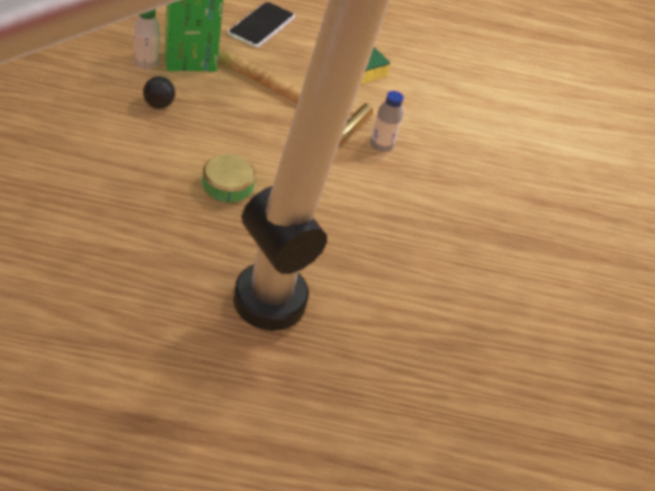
<question>What is the true 3D distance from the hammer near (290, 89) to the box near (194, 32)?</question>
<answer>They're about 0.7 feet apart.</answer>
<question>Along the viewing direction, how far away is the can near (228, 178)?</question>
<answer>Estimated at 4.5 feet.</answer>
<question>The bottle near (388, 122) to the can near (228, 178), how far?</question>
<answer>roughly 1.0 feet</answer>
